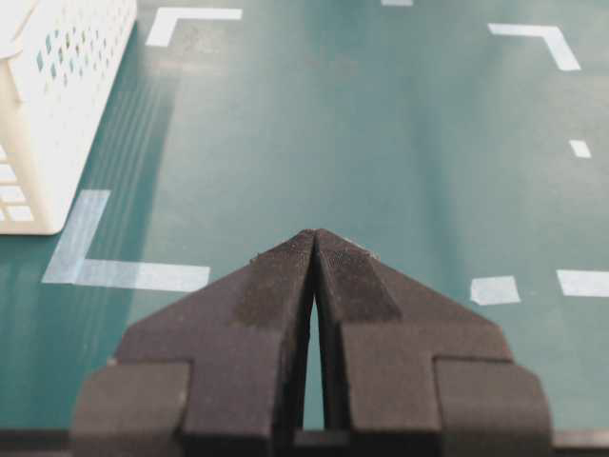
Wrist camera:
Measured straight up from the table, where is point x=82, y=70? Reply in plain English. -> It's 53 mm up.
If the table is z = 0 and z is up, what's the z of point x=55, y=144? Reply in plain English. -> Its height is 49 mm.
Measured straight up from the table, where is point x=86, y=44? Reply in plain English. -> It's 61 mm up.
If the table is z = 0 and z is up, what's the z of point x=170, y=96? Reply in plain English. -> Its height is 0 mm.
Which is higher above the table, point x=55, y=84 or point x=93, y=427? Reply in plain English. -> It's point x=93, y=427.
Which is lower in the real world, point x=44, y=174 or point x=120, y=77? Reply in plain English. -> Point x=120, y=77 is lower.
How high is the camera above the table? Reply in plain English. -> The camera is at 260 mm.
